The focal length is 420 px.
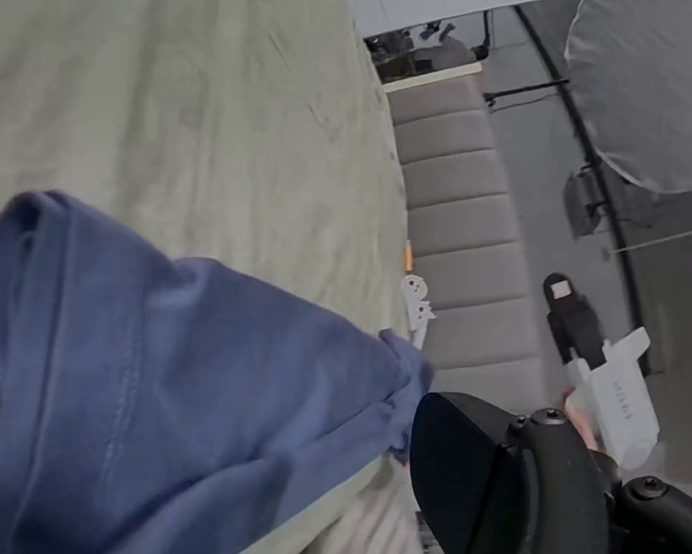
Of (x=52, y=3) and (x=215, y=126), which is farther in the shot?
(x=215, y=126)

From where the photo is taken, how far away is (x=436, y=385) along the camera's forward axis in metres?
1.14

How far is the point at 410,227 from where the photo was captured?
1.27 metres

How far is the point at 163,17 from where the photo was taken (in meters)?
0.13

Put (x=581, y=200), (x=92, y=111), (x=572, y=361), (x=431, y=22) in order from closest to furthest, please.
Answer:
(x=92, y=111) → (x=572, y=361) → (x=431, y=22) → (x=581, y=200)

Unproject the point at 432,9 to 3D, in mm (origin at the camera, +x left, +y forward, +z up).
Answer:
(-751, 2643, 1906)

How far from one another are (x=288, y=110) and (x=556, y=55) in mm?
8771

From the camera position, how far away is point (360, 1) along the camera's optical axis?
2.94m

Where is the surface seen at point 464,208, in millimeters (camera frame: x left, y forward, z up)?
(-366, 1248, 197)

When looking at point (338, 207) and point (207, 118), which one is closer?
point (207, 118)

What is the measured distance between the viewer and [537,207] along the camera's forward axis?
265.66 inches

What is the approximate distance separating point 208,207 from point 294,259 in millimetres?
102

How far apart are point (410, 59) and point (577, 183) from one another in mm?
3620

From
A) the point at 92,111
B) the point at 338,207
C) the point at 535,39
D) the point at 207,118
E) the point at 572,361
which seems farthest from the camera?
the point at 535,39

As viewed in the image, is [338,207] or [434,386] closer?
[338,207]

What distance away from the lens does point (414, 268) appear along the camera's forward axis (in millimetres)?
1238

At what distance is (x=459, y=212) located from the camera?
1250 millimetres

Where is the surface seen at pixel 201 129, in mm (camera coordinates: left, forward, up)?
(59, 158, 61)

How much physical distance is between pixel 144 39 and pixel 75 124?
56 mm

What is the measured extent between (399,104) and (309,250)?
127.4 cm

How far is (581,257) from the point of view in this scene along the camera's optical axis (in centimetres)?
625.7

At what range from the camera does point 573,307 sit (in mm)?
463

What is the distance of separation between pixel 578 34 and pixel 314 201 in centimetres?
159.9
